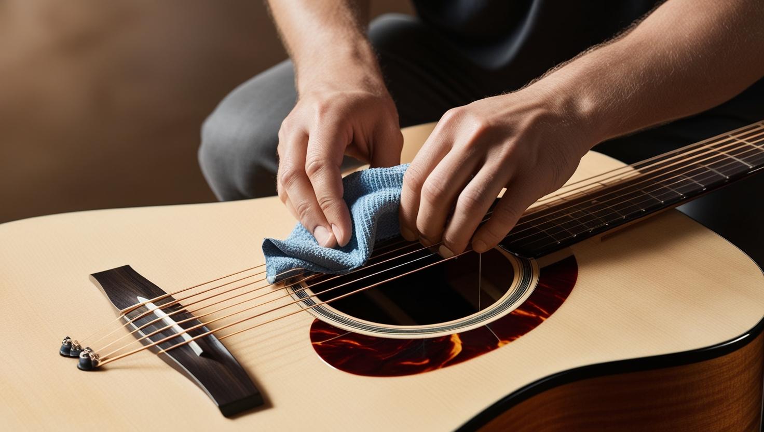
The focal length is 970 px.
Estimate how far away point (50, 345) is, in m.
0.674
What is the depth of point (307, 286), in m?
0.740
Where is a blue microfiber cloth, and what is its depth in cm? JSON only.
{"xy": [367, 227], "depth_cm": 73.4}
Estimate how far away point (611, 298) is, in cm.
72.0
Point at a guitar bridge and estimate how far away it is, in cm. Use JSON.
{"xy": [187, 355], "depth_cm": 66.2}
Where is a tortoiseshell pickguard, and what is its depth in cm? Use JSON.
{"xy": [450, 345], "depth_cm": 67.5}
